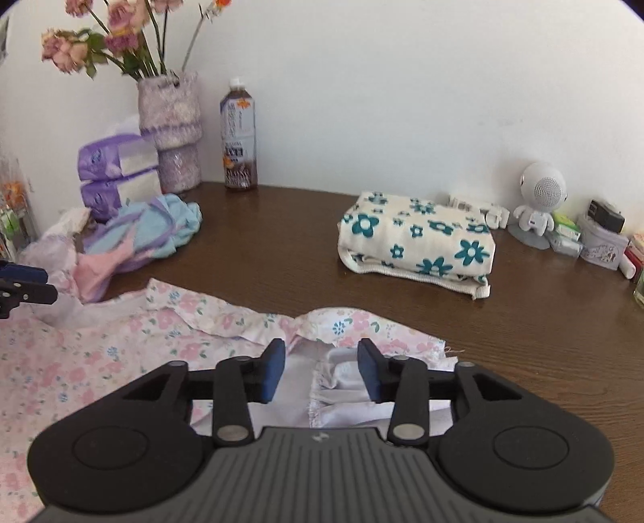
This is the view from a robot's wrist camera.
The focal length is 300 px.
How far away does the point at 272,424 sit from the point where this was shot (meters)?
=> 0.166
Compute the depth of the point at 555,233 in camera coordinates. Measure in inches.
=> 15.4
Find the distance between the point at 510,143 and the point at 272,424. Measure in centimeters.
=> 51.3
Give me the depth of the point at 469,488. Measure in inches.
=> 1.5
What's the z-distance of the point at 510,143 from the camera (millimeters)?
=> 394
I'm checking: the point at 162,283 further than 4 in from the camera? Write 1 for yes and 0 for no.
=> 1
